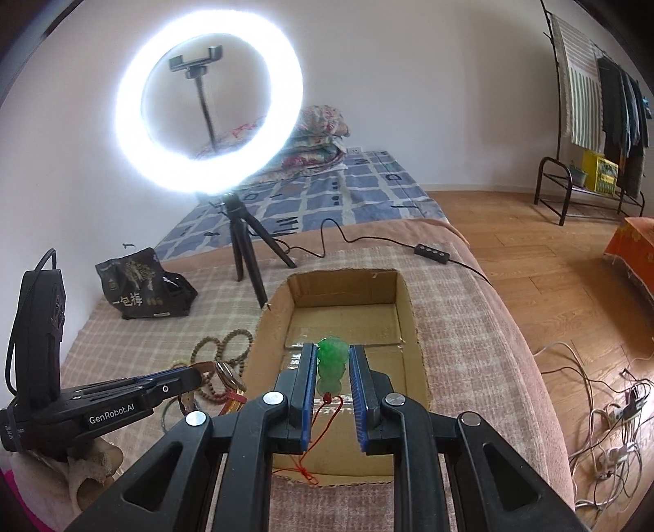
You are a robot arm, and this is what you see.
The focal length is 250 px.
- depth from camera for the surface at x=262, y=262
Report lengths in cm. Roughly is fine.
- 52 cm
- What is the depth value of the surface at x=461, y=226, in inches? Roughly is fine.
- 46 in
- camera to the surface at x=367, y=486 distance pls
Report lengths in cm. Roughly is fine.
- 18 cm
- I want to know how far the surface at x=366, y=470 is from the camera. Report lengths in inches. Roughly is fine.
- 8 in
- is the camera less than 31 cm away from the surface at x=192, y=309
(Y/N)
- N
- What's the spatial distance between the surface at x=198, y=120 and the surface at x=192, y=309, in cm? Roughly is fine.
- 123 cm
